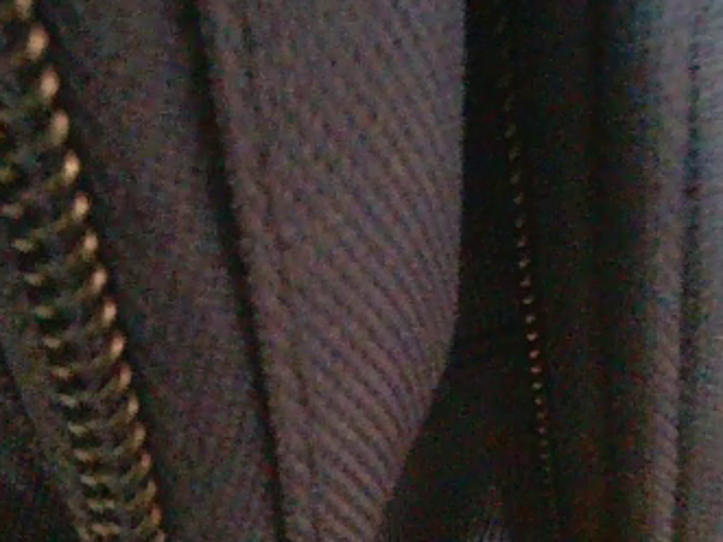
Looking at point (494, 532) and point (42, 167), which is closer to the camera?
point (42, 167)

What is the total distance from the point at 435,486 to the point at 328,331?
0.079 ft

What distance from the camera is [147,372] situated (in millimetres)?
58

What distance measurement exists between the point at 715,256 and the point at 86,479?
2.18 inches

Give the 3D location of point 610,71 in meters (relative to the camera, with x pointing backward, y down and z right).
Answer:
(-0.068, -0.015, 0.018)

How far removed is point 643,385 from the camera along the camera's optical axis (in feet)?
0.260

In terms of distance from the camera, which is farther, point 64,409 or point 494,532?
point 494,532

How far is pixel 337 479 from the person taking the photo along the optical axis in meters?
0.068

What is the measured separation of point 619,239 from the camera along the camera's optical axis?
0.074 meters

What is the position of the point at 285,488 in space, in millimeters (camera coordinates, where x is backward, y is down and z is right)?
(-66, 17, -6)

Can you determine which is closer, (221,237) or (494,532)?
(221,237)

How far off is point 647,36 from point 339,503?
1.67 inches

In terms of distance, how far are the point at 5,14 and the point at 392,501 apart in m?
0.050

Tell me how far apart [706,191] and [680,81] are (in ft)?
0.034

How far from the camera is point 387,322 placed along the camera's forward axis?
6.7cm

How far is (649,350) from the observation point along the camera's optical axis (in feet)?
0.256

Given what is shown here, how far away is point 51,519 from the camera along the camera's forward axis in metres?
0.079

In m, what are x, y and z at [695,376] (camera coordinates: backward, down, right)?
(-0.081, 0.010, 0.031)

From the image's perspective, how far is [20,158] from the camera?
0.050 meters

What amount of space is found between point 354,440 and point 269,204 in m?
0.022

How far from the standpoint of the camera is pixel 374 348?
0.067 m
